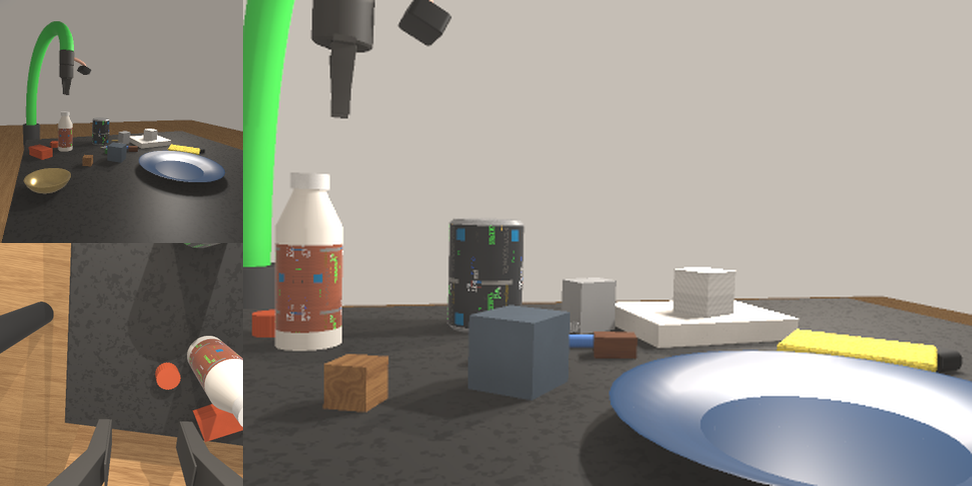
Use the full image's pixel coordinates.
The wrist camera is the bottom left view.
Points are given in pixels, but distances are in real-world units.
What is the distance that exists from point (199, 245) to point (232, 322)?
4.21 inches

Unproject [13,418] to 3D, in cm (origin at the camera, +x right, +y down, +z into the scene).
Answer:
(-56.6, 28.6, 122.6)

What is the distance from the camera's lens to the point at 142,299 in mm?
293

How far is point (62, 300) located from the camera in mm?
990

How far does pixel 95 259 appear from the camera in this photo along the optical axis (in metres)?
0.28

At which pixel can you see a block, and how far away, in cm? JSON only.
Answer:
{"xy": [216, 422], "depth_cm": 32.1}

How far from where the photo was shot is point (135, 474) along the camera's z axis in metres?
0.49

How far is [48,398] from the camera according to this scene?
3.841ft

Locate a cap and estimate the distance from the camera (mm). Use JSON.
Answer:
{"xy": [167, 376], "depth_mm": 308}

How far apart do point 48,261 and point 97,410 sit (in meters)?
0.79

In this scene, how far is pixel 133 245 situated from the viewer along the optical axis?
0.27 metres

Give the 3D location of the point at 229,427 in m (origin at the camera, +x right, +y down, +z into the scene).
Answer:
(0.156, 0.092, 0.323)

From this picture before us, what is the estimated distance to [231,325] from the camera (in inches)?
11.75

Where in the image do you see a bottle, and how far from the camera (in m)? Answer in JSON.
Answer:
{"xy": [230, 383], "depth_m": 0.201}

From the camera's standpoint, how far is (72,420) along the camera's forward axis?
0.37 metres
